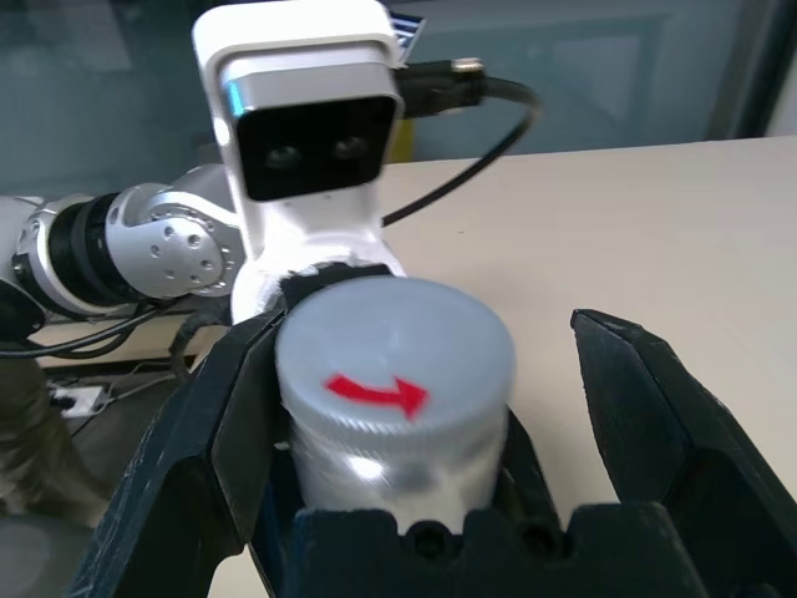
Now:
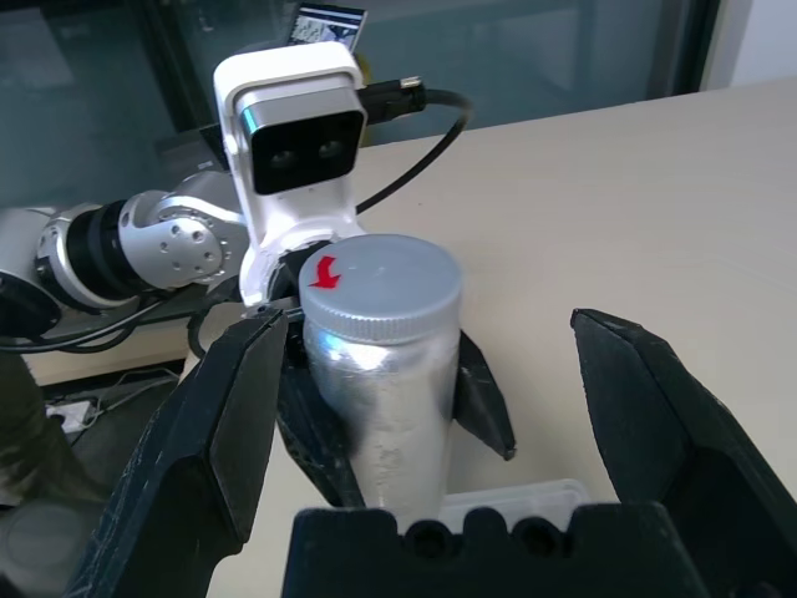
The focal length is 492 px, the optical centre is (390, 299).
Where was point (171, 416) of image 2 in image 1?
on the gripper
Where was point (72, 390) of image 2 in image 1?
[87, 374]
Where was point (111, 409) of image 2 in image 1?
[121, 398]
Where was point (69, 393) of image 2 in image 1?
[83, 375]
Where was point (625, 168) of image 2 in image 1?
[689, 212]
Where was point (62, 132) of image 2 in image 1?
[107, 118]
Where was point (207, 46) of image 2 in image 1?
hidden
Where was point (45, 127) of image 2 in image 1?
[91, 112]
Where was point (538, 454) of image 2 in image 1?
hidden
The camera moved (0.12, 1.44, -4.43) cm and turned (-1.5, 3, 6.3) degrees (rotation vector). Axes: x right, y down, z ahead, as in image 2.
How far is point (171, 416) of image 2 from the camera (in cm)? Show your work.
Match in image 1: it moves with the camera, so can't triangulate
Depth by eye ≈ 8.0 cm
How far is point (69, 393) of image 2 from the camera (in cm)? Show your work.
Match in image 1: (83, 375)
Lens distortion: small
Without the rotation = (83, 375) rotated by (1.5, -3, -6.3) degrees = (58, 400)
Parallax in x = 58 − 69 = -11 px
Pixels from centre = 58 − 390 = -332 px
Depth = (focal length × move right − pixels from centre × move ahead) ÷ parallax = (492 × 0.12 − (-332) × (-4.43)) ÷ (-11) = (59.04 − 1470.76) ÷ (-11) = -1411.72 ÷ (-11) = 128.3 cm
